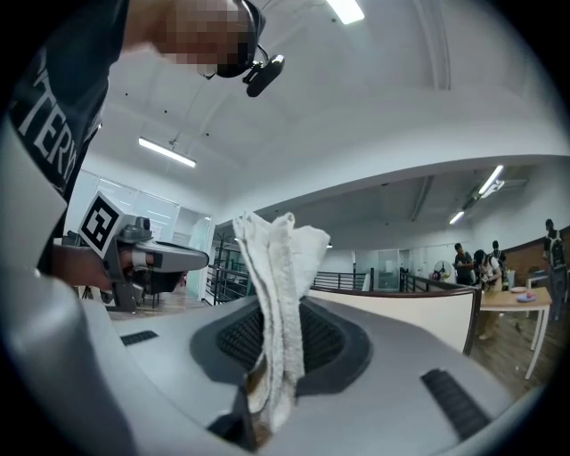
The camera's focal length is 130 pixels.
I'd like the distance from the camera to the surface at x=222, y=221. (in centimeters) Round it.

333

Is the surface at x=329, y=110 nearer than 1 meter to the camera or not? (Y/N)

N

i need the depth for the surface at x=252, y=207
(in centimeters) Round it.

254

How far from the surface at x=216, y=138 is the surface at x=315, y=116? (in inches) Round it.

87

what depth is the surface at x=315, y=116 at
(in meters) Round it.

2.05

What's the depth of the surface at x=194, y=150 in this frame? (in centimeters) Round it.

276

